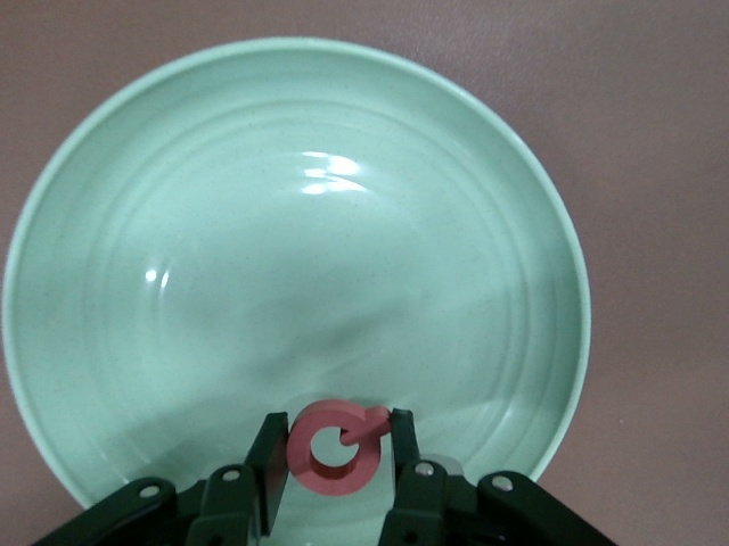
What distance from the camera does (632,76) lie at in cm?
16.0

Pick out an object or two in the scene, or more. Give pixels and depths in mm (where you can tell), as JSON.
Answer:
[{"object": "mint plate", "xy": [172, 172], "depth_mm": 155}, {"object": "red letter", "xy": [333, 447]}]

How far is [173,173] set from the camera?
0.510 feet

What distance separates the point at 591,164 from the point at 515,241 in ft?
0.145

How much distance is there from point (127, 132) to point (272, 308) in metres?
0.077

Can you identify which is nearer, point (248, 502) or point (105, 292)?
point (248, 502)

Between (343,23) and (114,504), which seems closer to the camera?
(114,504)

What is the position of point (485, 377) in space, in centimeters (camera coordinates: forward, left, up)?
(17.4, -4.7, -4.0)

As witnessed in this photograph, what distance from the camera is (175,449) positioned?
173 mm

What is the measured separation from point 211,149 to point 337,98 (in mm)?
48

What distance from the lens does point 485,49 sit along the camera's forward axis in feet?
0.514

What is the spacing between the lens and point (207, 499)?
10.5 centimetres

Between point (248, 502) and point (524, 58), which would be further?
point (524, 58)

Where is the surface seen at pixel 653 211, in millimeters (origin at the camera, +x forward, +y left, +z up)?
(170, -111, 25)

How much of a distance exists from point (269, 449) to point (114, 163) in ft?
0.349

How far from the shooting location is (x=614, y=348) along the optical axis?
180mm

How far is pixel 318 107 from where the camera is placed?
150 millimetres

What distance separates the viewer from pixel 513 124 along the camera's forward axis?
0.531ft
